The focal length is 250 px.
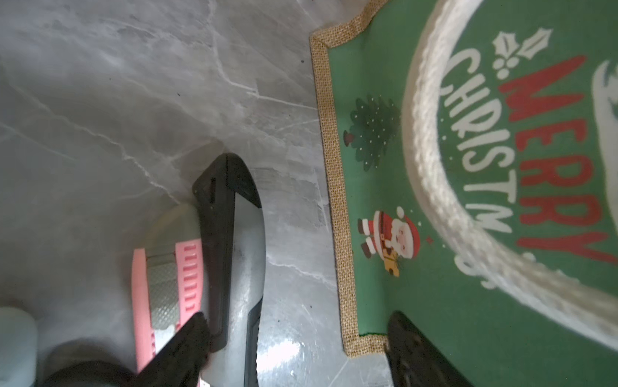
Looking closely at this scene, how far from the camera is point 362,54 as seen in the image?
20.1cm

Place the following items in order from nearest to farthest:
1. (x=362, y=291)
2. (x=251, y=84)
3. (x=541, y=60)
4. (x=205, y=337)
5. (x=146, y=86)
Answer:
(x=205, y=337) < (x=541, y=60) < (x=146, y=86) < (x=251, y=84) < (x=362, y=291)

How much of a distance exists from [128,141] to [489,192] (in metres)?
0.195

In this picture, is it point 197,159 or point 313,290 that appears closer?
point 197,159

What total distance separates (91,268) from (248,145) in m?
0.109

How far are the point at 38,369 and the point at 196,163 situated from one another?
11.5 centimetres

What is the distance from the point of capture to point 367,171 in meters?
0.204

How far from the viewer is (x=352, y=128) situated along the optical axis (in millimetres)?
214

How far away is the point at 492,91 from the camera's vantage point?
0.128 meters

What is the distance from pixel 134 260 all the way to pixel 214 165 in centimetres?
6.1

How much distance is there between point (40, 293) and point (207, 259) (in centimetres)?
7.4

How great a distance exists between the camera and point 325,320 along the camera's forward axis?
19.9cm

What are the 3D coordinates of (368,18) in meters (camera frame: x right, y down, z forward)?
(0.045, -0.128, 0.192)

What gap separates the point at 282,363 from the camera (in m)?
0.176

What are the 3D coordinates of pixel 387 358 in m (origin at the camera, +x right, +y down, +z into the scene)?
(0.070, 0.140, 0.234)

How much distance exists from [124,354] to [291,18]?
0.801 feet

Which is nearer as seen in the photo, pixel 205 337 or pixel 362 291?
pixel 205 337

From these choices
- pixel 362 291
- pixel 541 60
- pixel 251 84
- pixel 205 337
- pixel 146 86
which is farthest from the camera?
pixel 362 291

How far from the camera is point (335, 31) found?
0.705 feet

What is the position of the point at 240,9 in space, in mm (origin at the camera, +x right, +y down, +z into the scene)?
(-52, -129, 180)

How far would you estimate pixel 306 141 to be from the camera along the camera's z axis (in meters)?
0.203

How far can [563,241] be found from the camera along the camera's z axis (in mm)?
109

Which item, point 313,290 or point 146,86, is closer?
point 146,86
